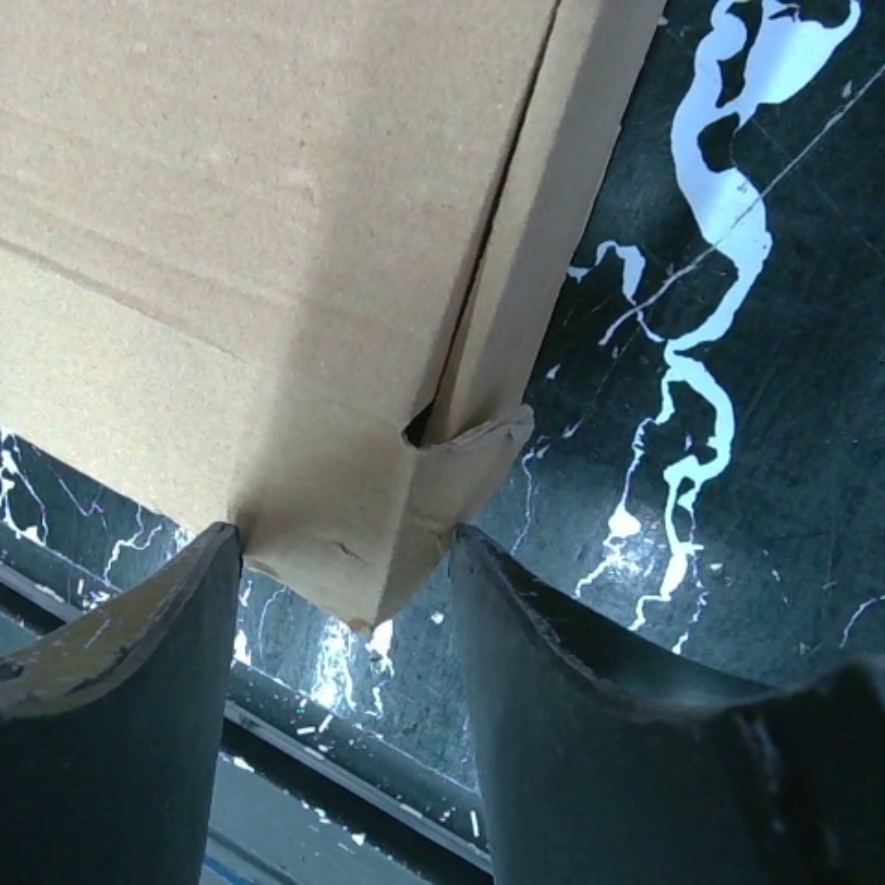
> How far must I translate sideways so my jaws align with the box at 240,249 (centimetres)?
Probably 1.8 cm to the left.
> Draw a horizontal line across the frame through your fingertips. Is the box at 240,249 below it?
No.
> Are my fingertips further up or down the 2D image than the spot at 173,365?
The fingertips are further down in the 2D image.
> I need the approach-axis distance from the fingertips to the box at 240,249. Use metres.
Close to 0.023 m.
